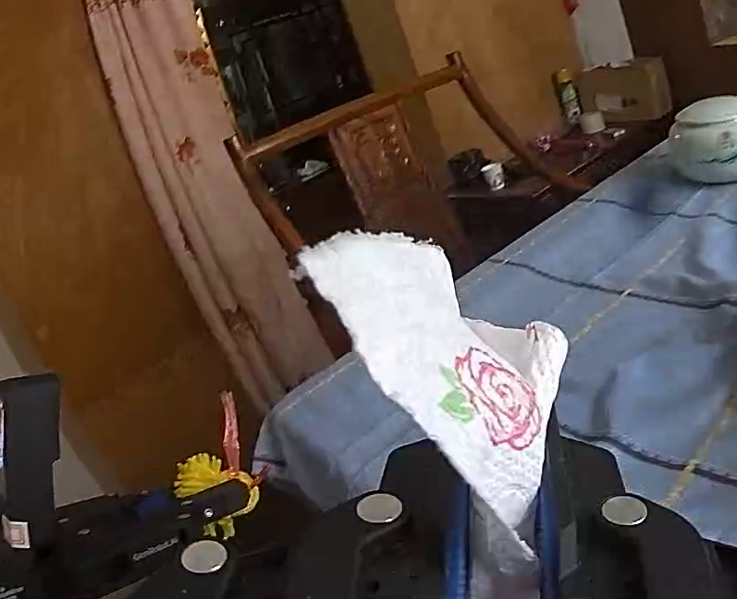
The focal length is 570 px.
Q1. Can you see whether the surface at <551, 350> or the surface at <262, 55> is farther from the camera?
A1. The surface at <262, 55> is deeper.

Q2. Depth comparison between the surface at <129, 161> and the surface at <295, 484>: which is farther?
A2. The surface at <129, 161> is further.

Q3. Estimate the distance that separates the surface at <583, 44> and the surface at <262, 55>. Give it in feet.
A3. About 7.6 ft.

Q4. Quick one: depth of the surface at <583, 44>, in feet?
A4. Around 8.3 ft.

